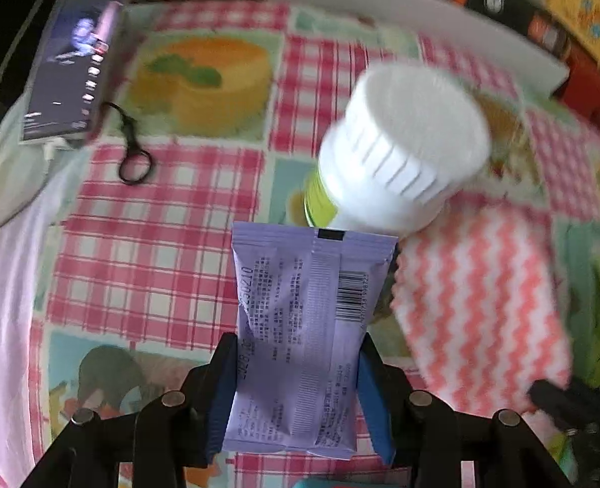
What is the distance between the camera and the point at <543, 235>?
19.9 centimeters
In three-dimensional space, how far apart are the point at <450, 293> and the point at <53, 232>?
23.9 centimeters
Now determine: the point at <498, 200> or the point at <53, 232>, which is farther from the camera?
the point at <498, 200>
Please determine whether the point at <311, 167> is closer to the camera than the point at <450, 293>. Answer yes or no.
no
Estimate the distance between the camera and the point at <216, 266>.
16.4 centimeters
